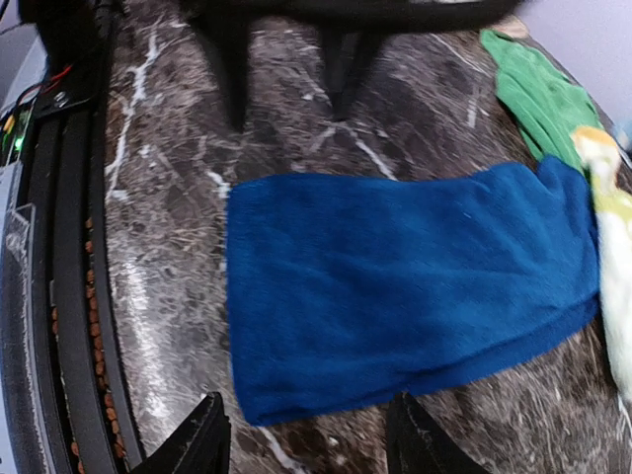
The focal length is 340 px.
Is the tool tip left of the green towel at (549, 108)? yes
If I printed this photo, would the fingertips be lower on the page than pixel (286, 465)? No.
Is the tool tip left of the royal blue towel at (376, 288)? yes
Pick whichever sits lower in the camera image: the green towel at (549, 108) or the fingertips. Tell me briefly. The fingertips are lower in the camera image.
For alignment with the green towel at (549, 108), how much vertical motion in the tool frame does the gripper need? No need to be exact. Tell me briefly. 9 centimetres up in the tool frame.
